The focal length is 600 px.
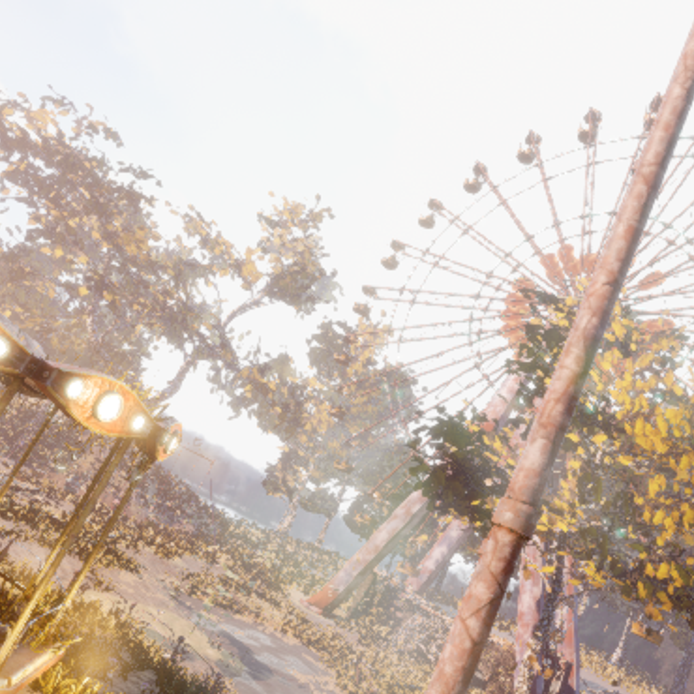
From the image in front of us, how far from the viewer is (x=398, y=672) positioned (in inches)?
1107

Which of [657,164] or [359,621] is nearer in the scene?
[657,164]

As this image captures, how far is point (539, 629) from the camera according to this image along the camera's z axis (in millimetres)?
22841

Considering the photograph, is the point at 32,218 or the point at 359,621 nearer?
the point at 359,621

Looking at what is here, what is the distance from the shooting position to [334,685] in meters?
23.1

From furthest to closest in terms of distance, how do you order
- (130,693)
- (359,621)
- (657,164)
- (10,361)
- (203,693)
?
(359,621) → (203,693) → (130,693) → (10,361) → (657,164)

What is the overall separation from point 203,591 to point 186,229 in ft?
120

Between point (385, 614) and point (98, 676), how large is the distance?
30.5m

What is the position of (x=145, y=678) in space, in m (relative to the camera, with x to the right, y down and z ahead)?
(-4.15, 6.92, 12.34)

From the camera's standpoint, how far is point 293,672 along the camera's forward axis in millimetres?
22156

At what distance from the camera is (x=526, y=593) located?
3242cm

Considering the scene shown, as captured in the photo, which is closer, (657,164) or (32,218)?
(657,164)

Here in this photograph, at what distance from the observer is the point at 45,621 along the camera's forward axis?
33.5ft

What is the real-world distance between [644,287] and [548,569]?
97.4 feet

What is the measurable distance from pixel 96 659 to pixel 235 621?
16.1 metres

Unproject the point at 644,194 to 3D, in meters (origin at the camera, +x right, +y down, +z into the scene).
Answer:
(1.68, -0.85, 3.33)

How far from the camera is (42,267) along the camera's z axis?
71836mm

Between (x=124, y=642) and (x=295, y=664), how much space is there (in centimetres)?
1302

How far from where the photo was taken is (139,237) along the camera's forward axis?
5493cm

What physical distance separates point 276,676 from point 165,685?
9.40m

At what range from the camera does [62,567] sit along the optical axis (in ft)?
65.5

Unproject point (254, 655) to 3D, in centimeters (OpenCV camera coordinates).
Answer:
(-342, 1166, 2209)

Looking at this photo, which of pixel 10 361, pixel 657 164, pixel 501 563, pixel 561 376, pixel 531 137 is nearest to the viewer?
pixel 501 563
